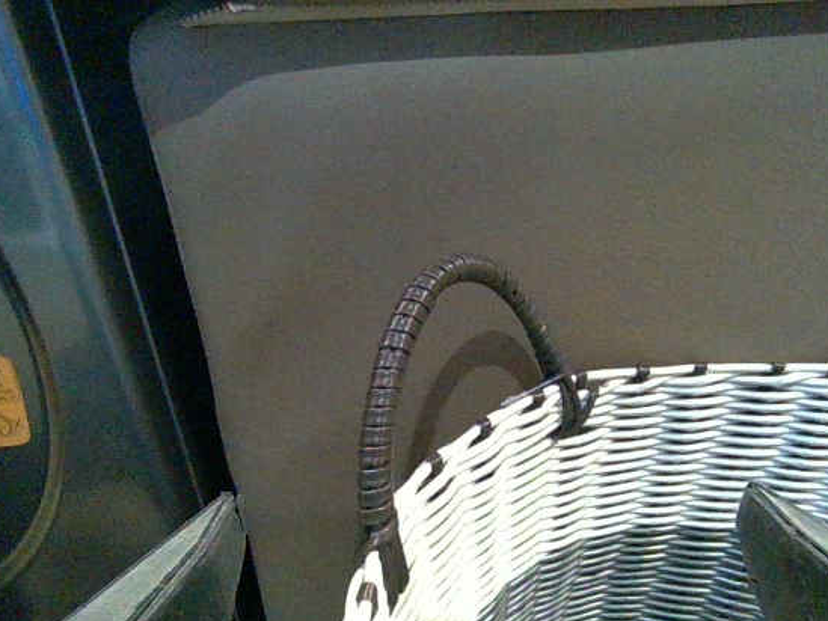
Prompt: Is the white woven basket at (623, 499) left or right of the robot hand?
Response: right

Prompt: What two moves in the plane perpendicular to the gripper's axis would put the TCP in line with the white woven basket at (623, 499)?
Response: 4.2 inches right, 6.8 inches down

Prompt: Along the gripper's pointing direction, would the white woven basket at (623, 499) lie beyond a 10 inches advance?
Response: no

